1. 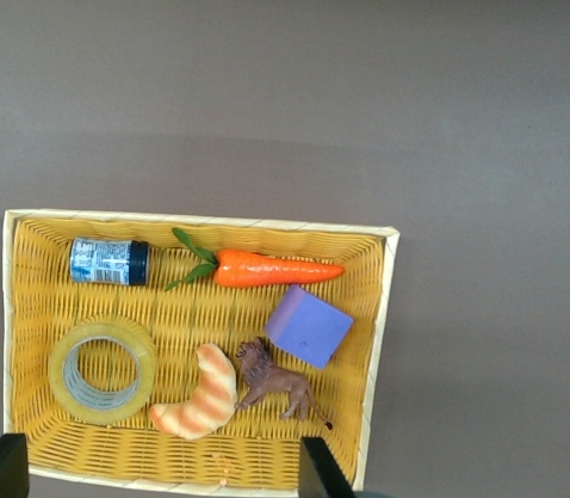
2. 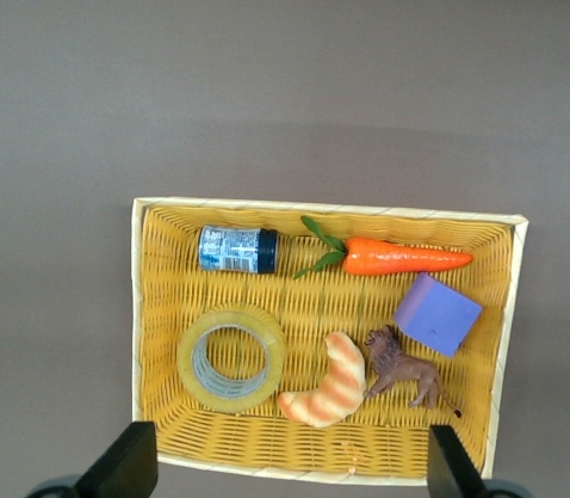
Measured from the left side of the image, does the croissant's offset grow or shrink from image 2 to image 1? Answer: shrink
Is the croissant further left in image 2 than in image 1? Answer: no
